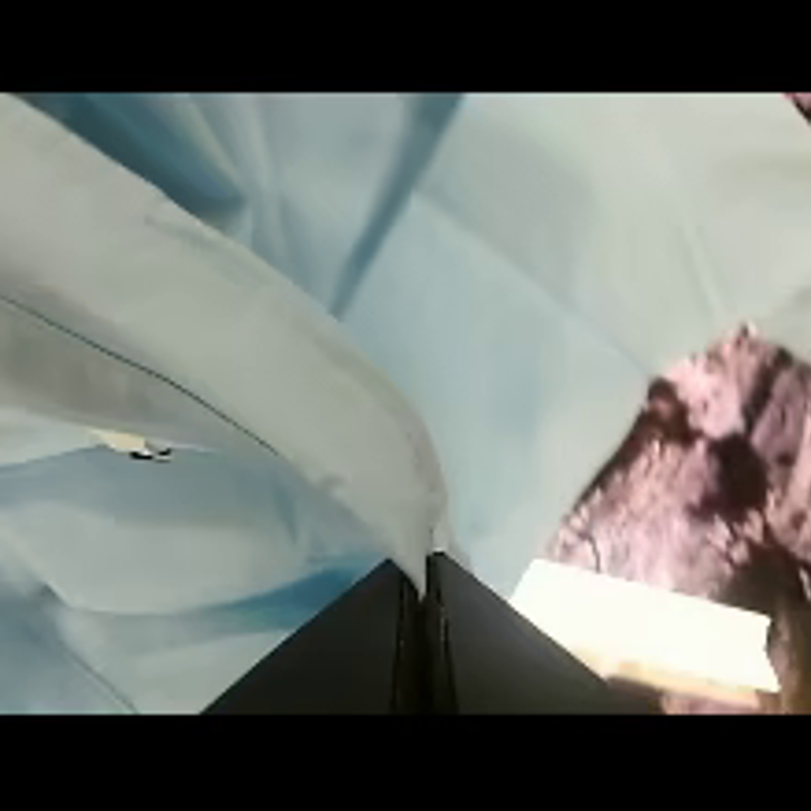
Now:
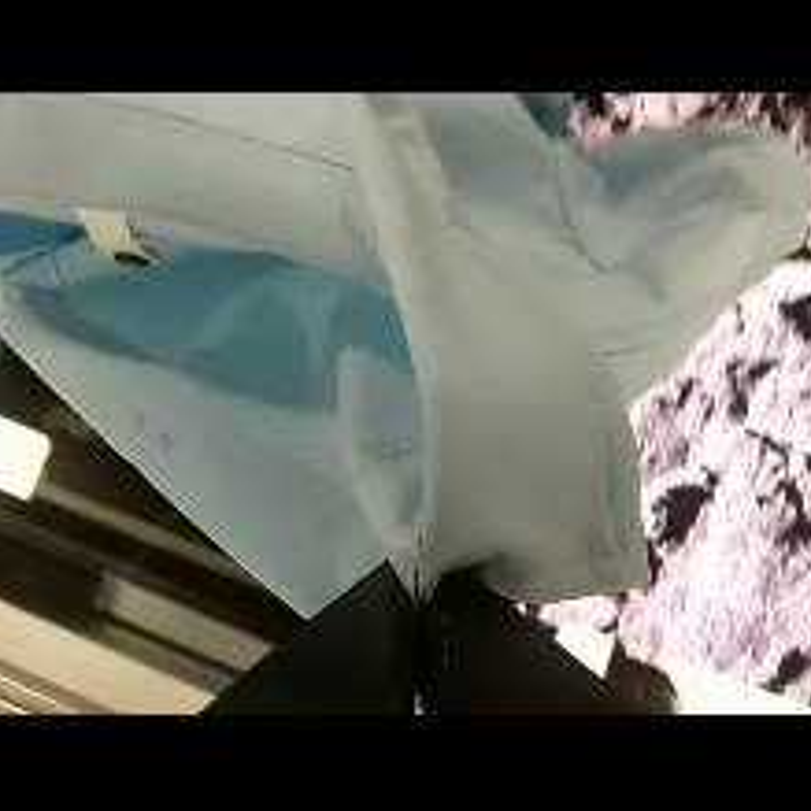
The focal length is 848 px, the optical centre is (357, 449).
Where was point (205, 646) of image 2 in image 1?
out of view
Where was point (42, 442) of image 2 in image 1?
out of view
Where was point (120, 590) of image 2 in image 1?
out of view
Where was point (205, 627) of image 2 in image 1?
out of view
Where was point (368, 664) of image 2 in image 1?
on the gripper
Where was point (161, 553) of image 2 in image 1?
out of view
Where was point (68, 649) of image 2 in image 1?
out of view
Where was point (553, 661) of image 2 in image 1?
on the gripper
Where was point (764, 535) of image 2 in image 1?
[674, 528]
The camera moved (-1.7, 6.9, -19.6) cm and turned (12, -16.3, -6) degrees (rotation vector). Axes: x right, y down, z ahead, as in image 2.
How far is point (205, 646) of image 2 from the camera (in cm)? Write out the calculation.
Match in image 1: out of view, so can't triangulate
Estimated depth ≈ 54.0 cm
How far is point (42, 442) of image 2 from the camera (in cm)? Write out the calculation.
Match in image 1: out of view, so can't triangulate
Estimated depth ≈ 56.3 cm
